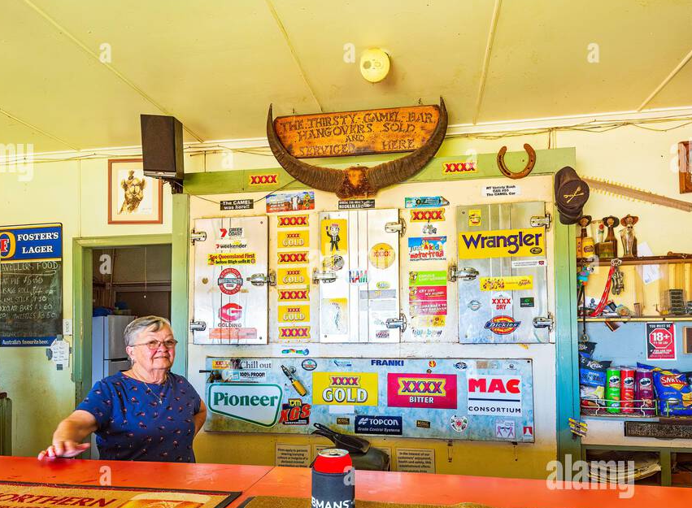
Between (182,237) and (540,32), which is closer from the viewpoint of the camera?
(540,32)

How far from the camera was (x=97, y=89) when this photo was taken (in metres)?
3.32

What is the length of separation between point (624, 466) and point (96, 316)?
5241 mm

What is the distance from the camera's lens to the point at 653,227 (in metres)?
3.57

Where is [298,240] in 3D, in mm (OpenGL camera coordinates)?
(-347, 83, -3703)

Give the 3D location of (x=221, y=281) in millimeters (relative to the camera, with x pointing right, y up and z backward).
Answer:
(-935, -219, -3756)

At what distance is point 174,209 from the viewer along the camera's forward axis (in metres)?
3.91

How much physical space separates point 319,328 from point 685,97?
115 inches

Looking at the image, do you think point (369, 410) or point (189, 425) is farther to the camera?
point (369, 410)

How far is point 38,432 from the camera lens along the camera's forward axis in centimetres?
426

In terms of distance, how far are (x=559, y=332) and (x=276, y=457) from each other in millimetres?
2142

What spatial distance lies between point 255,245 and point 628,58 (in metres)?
2.64

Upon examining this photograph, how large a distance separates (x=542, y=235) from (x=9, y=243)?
4479 mm

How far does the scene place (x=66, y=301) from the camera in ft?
14.3

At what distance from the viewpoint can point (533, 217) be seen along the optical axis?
3.42m

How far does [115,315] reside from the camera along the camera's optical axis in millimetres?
5745

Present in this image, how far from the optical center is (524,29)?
8.81 ft

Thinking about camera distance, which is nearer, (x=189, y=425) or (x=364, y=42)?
(x=189, y=425)

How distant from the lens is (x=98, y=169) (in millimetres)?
4447

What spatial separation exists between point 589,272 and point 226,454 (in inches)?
115

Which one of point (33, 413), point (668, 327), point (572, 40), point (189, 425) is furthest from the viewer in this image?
point (33, 413)

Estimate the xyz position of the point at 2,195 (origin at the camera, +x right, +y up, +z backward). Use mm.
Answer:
(-3090, 507, -4588)

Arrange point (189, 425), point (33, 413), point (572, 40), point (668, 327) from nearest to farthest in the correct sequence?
point (189, 425), point (572, 40), point (668, 327), point (33, 413)
